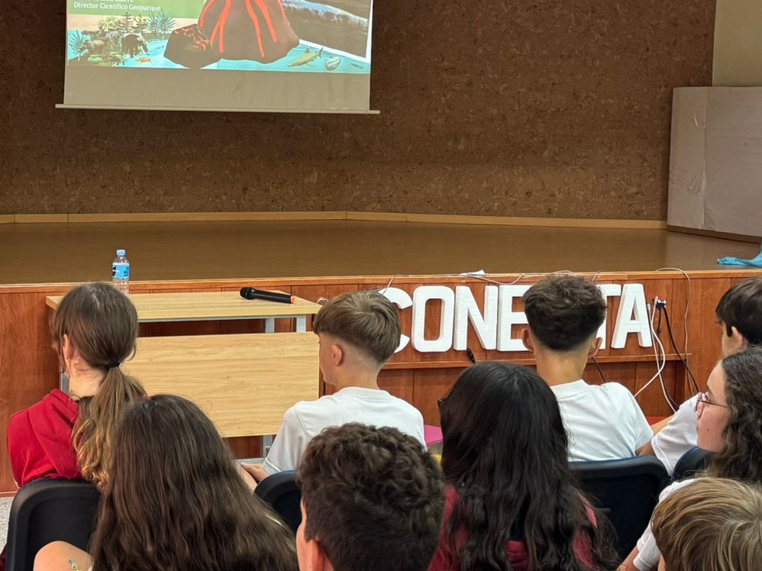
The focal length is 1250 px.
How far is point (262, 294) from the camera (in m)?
4.88
